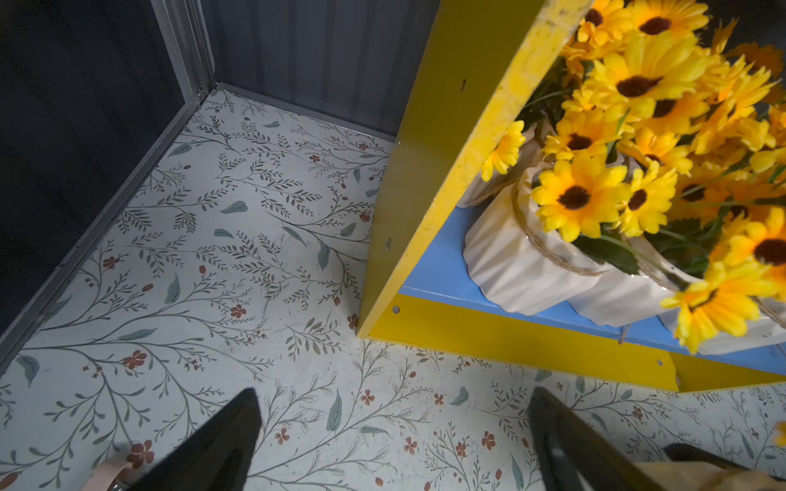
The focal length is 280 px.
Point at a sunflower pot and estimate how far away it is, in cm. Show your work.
Position in the image: (522, 280)
Edge pixels: (494, 200), (559, 302)
Size in the image = √((559 − 494)² + (302 − 200)²) = 121 px
Physical size ≈ 8.4 cm
Distance from the camera = focal length × physical size ÷ size in the image = 280 × 8.4 ÷ 121 = 19.4 cm
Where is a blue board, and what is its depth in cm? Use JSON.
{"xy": [438, 282], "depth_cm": 22.3}
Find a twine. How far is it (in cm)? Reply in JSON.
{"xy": [533, 237], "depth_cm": 17.7}
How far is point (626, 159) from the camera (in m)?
0.158
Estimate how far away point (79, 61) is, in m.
0.294
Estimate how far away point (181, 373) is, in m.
0.262
